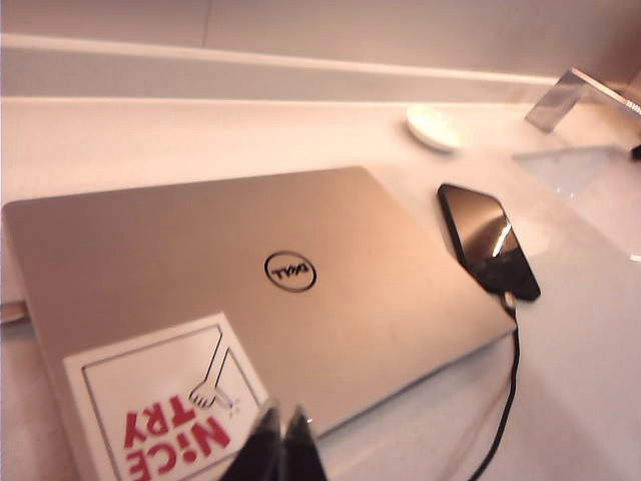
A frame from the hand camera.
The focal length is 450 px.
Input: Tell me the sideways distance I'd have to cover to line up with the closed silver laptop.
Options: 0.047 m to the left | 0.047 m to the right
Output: 0.047 m to the left
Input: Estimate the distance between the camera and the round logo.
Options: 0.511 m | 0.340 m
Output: 0.340 m
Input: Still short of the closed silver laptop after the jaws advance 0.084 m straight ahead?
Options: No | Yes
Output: Yes
